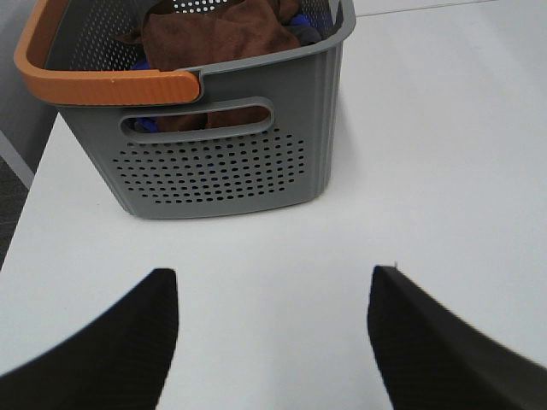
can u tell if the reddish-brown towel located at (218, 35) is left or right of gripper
left
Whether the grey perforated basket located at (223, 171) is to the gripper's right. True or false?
false
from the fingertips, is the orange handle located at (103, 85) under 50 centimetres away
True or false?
true
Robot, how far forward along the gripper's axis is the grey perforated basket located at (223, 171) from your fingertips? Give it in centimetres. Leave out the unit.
26.4
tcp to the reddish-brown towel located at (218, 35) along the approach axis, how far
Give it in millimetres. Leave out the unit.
338
